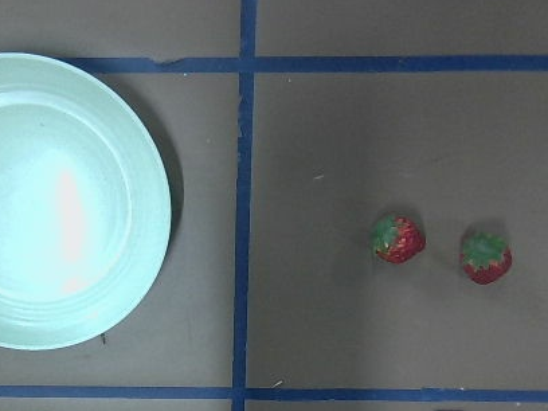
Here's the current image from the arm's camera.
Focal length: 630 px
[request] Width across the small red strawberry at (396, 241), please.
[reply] Roughly 3.1 centimeters.
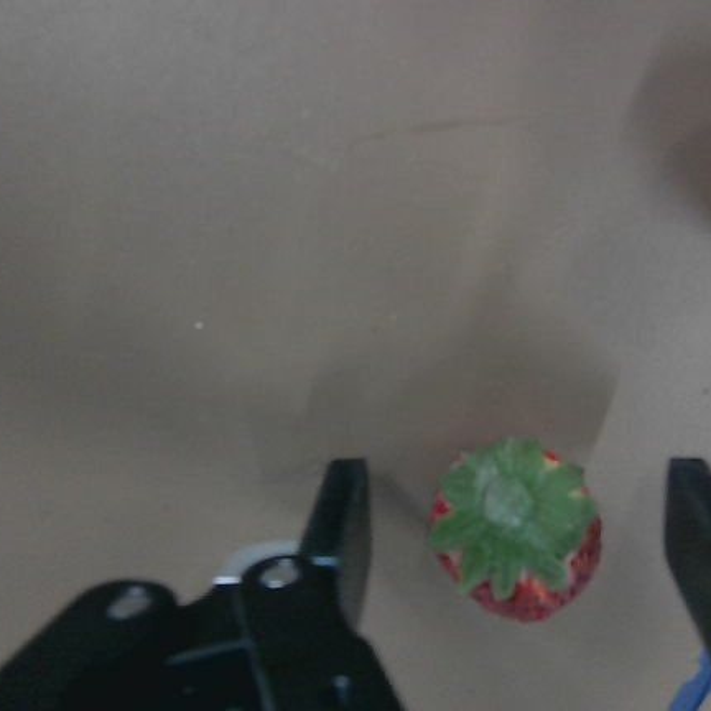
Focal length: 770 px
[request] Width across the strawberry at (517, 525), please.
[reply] Roughly 2.9 centimeters.
